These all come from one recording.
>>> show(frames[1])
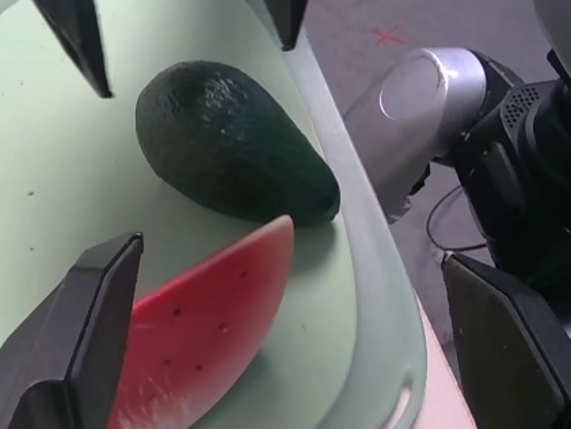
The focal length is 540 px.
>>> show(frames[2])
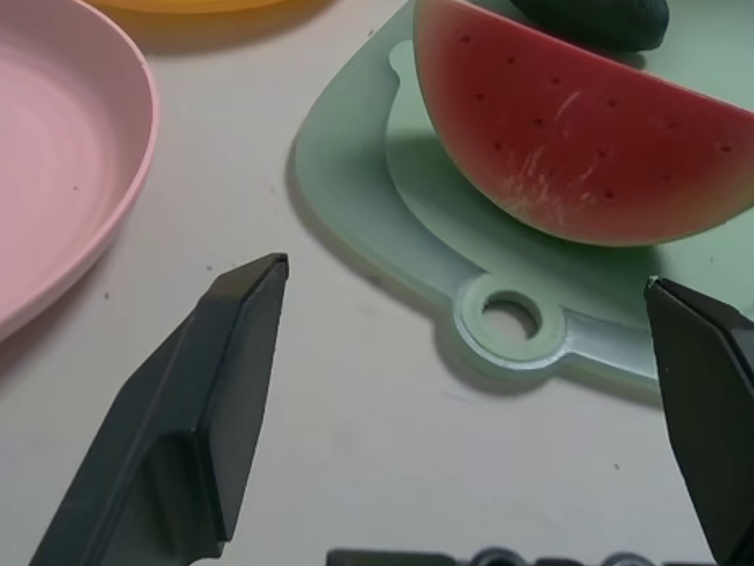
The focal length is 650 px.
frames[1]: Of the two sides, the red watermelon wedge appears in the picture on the left.
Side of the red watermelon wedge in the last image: right.
